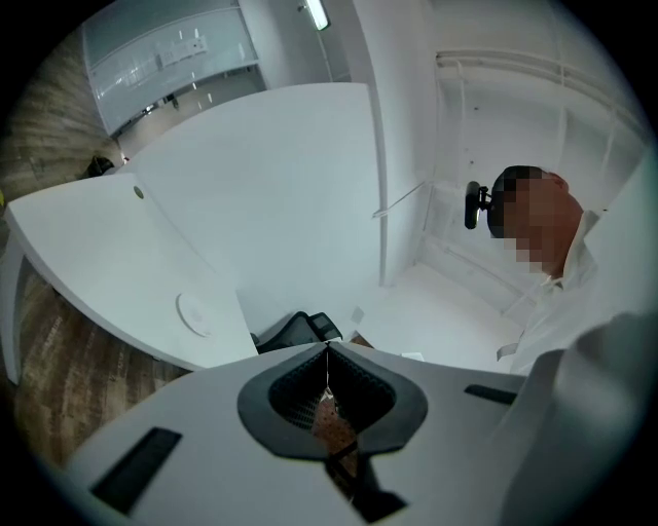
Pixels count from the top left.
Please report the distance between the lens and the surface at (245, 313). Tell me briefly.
The estimated depth of the surface at (245, 313) from the camera is 1011 mm.

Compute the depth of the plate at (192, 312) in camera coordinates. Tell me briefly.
Along the camera's viewing axis, the plate at (192, 312) is 365 mm out.

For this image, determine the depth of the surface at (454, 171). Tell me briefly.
From the viewpoint of this photo, the surface at (454, 171) is 1428 mm away.

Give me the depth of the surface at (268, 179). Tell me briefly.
The surface at (268, 179) sits 715 mm from the camera.

